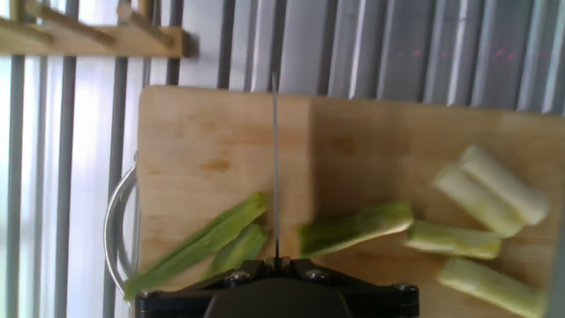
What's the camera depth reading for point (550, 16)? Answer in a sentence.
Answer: I'd say 30.9 centimeters.
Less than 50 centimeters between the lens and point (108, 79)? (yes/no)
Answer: yes
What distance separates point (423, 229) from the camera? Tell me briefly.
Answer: Approximately 29.6 centimeters.
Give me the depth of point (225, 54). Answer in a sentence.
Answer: The camera is 30.7 centimeters from point (225, 54).
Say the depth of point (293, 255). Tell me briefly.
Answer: 30.9 centimeters.
